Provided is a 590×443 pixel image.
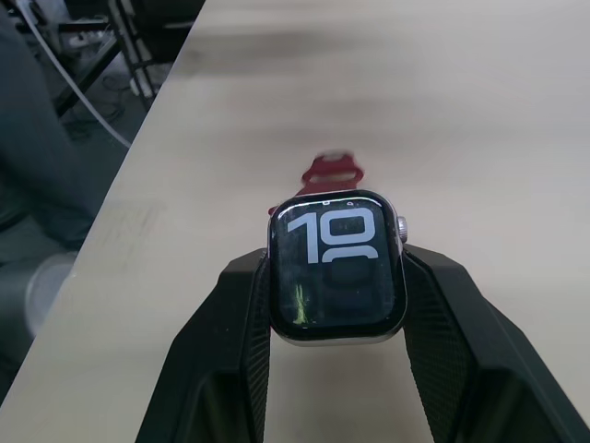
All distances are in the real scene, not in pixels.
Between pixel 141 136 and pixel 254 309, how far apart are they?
179mm

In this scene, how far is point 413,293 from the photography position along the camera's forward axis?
0.281 feet

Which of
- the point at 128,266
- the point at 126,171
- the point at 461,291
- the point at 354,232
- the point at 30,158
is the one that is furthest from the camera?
the point at 30,158

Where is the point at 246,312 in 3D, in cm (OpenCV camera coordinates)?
(-1.0, 1.8, 6.9)

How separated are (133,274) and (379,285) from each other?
11.1 centimetres

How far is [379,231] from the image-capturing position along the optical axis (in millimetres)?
90

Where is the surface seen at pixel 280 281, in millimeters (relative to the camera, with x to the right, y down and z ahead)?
(-4, 15, 90)

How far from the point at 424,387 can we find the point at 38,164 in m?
1.06

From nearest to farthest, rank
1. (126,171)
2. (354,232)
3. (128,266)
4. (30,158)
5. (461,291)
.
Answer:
1. (461,291)
2. (354,232)
3. (128,266)
4. (126,171)
5. (30,158)

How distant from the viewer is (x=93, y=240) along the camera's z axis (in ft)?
0.54

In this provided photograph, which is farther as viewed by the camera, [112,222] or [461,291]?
[112,222]

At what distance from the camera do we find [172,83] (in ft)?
0.82

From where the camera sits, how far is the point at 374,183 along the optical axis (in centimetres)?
17.4

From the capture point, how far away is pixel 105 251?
16.0 cm

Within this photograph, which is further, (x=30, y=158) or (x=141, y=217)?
(x=30, y=158)

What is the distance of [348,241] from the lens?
90mm

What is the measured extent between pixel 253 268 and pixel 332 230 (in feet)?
0.07

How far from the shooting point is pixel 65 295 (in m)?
0.15

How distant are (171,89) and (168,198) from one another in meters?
0.10

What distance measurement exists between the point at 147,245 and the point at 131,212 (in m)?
0.02

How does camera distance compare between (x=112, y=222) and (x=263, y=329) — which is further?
(x=112, y=222)

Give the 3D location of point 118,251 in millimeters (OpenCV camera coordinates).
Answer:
(-79, 14, 160)

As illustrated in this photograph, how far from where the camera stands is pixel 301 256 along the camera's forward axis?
91 mm
